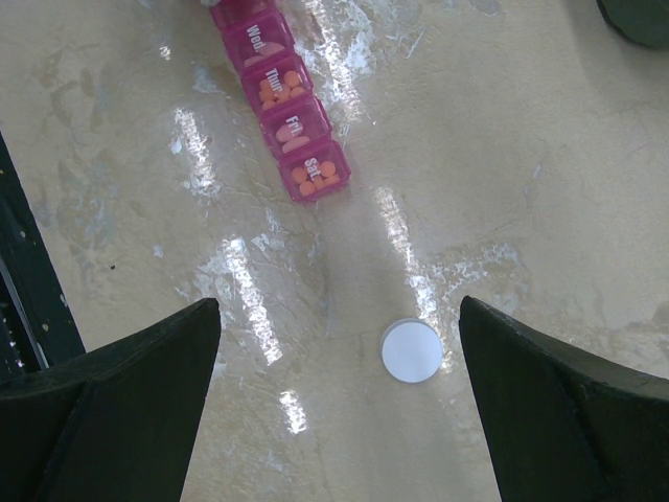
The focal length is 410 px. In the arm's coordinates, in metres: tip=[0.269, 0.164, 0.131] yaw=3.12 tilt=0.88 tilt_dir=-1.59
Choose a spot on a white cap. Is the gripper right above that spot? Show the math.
White cap: at (412, 349)
Where the gripper would land: (340, 285)
Error right in the picture: about 0.045 m
Error up in the picture: about -0.039 m
Picture right, in the arm's axes = (cos(yaw), sin(yaw)) = (cos(3.12), sin(3.12)) = (-1.000, 0.022)
Picture up, in the arm's axes = (-sin(yaw), cos(yaw)) = (-0.022, -1.000)
Move = error right * picture right + error up * picture up = 0.045 * (-1.000, 0.022) + (-0.039) * (-0.022, -1.000) = (-0.044, 0.040) m
Target = tip + move = (0.269, 0.164) + (-0.044, 0.040) = (0.225, 0.204) m
Distance to move = sqrt((-0.044)^2 + 0.040^2) = 0.059 m
Lined up (within 0.02 m)? 0.059 >= 0.02, so no
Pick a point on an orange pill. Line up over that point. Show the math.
Orange pill: at (328, 167)
Where the gripper would land: (340, 285)
Error right in the picture: about -0.008 m
Error up in the picture: about 0.073 m
Picture right, in the arm's axes = (cos(yaw), sin(yaw)) = (cos(3.12), sin(3.12)) = (-1.000, 0.022)
Picture up, in the arm's axes = (-sin(yaw), cos(yaw)) = (-0.022, -1.000)
Move = error right * picture right + error up * picture up = -0.008 * (-1.000, 0.022) + 0.073 * (-0.022, -1.000) = (0.006, -0.073) m
Target = tip + move = (0.269, 0.164) + (0.006, -0.073) = (0.275, 0.091) m
Distance to move = sqrt(0.006^2 + (-0.073)^2) = 0.073 m
Lined up to begin with (within 0.02 m)? 0.073 >= 0.02, so no
